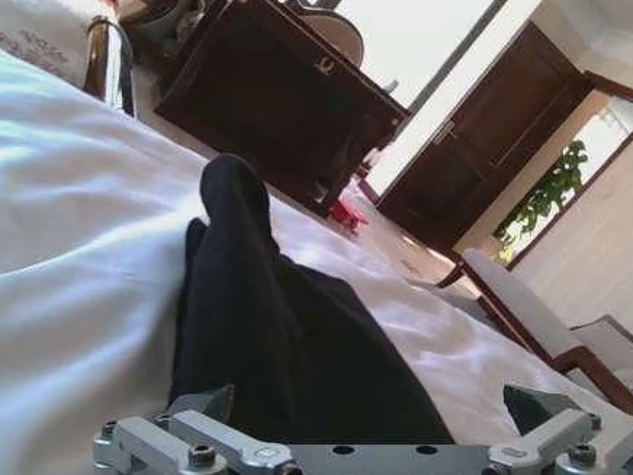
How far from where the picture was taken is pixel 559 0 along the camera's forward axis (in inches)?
179.59

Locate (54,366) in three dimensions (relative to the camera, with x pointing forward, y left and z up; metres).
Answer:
(0.207, 0.095, -0.047)

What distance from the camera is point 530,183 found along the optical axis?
520.5 centimetres

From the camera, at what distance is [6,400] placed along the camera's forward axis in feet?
0.608

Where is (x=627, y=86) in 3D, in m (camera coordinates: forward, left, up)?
(4.445, -2.478, 1.202)

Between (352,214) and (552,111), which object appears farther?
(552,111)

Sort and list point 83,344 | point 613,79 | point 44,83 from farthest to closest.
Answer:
point 613,79 → point 44,83 → point 83,344

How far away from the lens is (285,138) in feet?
11.215

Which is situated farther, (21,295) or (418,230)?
(418,230)

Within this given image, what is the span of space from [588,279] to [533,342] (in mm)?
1154

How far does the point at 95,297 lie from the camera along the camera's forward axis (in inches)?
9.84

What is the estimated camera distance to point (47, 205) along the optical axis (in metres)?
0.294

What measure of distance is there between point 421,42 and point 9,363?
4951mm

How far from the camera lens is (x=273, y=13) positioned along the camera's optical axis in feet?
9.313

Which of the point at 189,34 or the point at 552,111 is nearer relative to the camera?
the point at 189,34

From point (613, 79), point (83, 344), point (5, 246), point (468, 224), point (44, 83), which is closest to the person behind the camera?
point (83, 344)

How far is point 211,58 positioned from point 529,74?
2.933 m

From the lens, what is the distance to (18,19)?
9.067 feet

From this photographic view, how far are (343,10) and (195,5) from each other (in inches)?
61.39

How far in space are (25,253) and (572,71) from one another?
5.274m

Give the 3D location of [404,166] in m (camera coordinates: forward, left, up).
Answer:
(4.860, -0.753, 0.602)

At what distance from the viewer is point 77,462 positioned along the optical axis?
180 mm

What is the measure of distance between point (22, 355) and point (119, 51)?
0.636 meters
